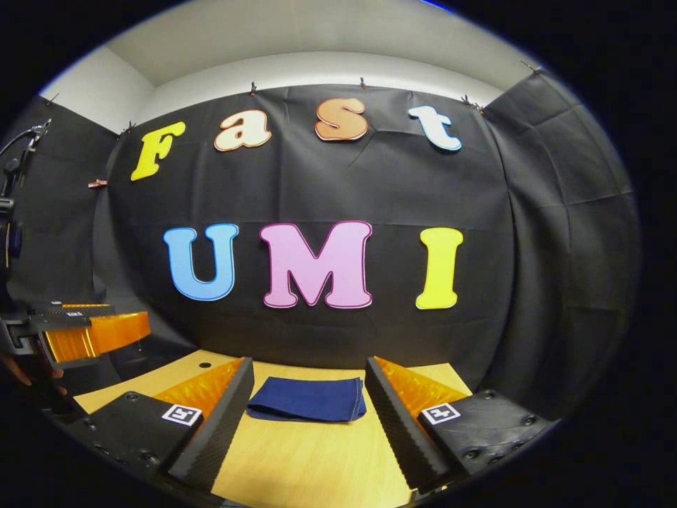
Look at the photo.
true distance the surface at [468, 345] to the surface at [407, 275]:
38.2 cm
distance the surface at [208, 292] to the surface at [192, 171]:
47.4 cm
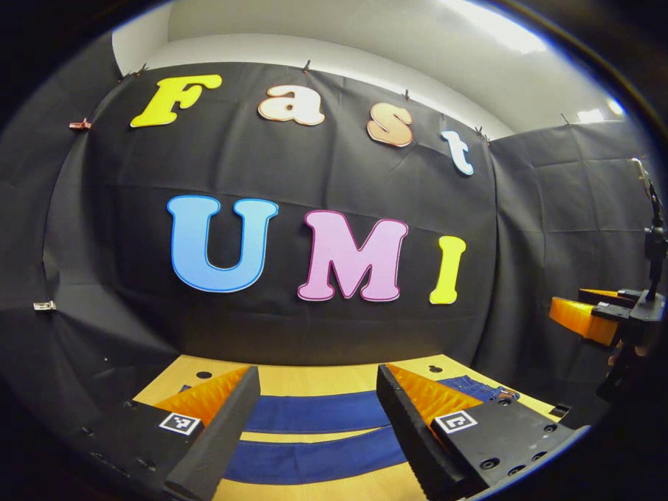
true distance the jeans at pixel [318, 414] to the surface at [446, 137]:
139.7 cm
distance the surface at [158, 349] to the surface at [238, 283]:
45.2 cm
